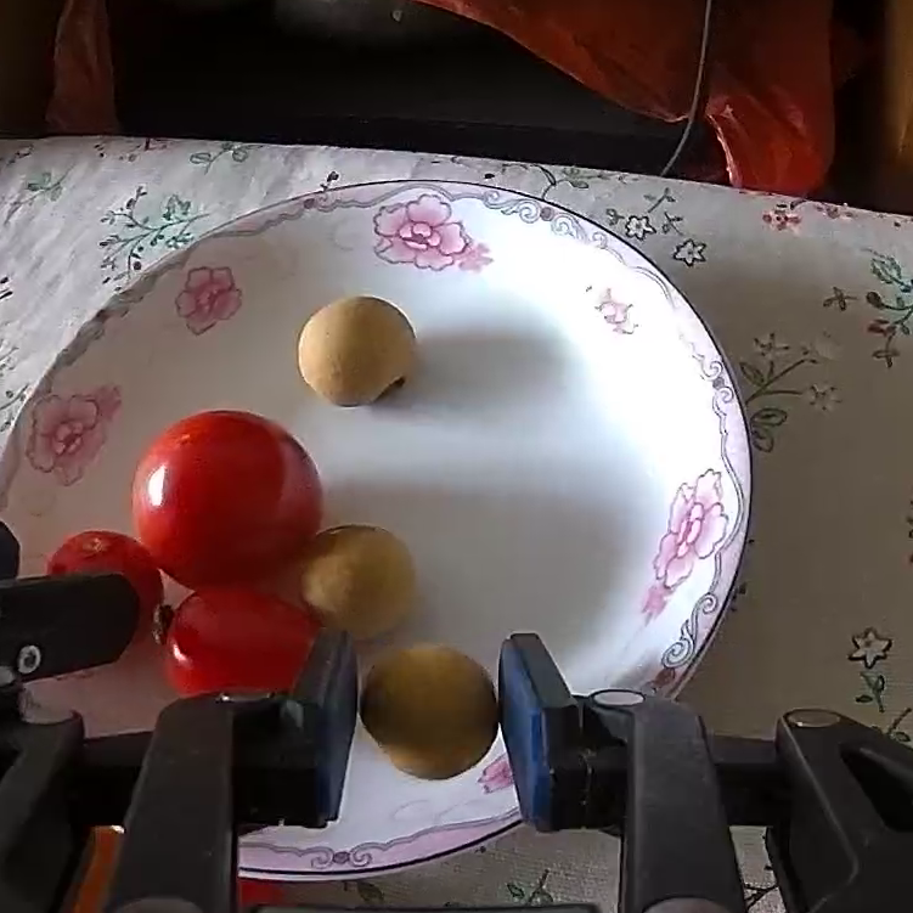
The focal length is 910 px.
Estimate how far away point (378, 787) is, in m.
0.17
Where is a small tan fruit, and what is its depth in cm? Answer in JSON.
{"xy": [355, 348], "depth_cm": 22.6}
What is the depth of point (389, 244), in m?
0.25
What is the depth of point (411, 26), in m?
0.36
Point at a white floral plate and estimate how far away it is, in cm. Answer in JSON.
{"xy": [558, 468], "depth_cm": 21.4}
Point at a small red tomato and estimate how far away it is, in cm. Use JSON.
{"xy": [234, 638], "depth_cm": 17.8}
